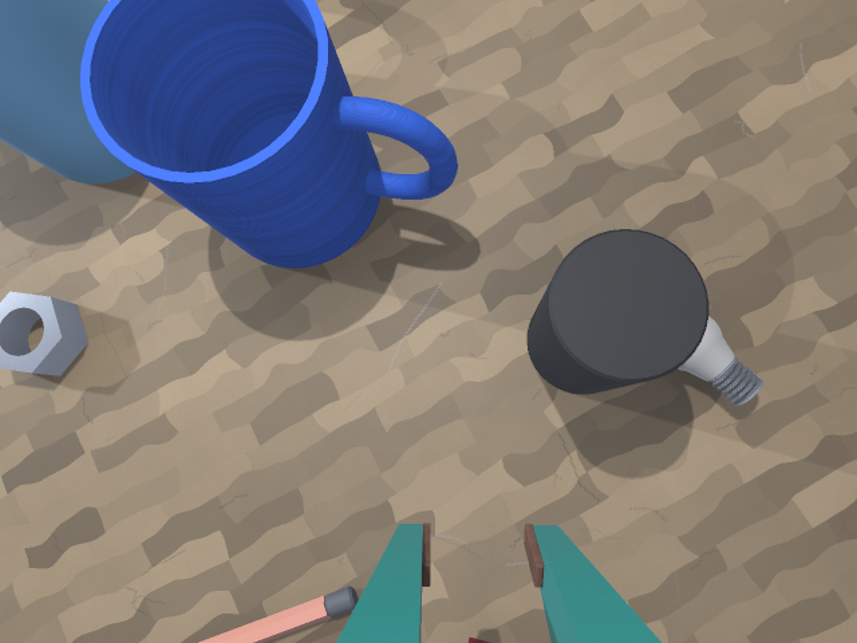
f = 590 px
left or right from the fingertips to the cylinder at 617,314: Right.
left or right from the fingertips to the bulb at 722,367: Right.
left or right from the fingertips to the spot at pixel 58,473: Left.
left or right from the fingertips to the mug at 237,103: Left.
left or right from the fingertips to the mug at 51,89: Left.
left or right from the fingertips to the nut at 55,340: Left.
